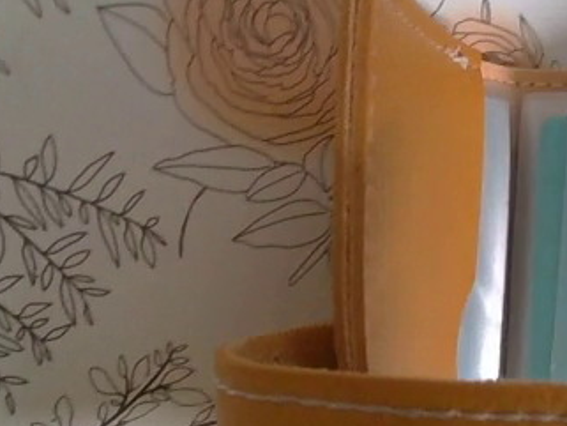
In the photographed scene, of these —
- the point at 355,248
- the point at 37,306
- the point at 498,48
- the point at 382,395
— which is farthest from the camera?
the point at 498,48

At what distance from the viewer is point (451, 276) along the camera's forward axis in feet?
0.341

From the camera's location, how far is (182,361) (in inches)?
4.58

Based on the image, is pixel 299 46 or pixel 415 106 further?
pixel 299 46

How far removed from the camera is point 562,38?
0.447 feet

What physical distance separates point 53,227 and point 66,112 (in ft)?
0.058

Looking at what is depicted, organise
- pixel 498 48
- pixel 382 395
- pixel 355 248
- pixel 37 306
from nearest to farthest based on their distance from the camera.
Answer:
pixel 382 395
pixel 355 248
pixel 37 306
pixel 498 48

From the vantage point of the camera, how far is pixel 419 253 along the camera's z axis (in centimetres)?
9.5

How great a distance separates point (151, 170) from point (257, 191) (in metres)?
0.018

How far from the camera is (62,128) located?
0.110 metres

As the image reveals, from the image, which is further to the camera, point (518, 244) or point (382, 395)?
point (518, 244)

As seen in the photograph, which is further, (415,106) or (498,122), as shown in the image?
(498,122)

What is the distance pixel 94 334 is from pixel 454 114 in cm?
6.6

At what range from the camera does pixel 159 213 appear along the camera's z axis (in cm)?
11.4

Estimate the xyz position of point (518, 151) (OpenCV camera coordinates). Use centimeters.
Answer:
(4.0, -1.1, 11.7)

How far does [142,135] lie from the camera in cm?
11.3

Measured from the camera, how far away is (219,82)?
11.6 cm

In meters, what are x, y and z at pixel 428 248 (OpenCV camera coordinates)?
(0.021, 0.005, 0.097)

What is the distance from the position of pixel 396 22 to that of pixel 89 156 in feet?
0.168

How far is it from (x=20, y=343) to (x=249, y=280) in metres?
0.037

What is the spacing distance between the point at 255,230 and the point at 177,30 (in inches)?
1.35

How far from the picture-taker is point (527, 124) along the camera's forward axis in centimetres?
11.6

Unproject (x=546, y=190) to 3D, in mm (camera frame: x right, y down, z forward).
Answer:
(44, -4, 113)
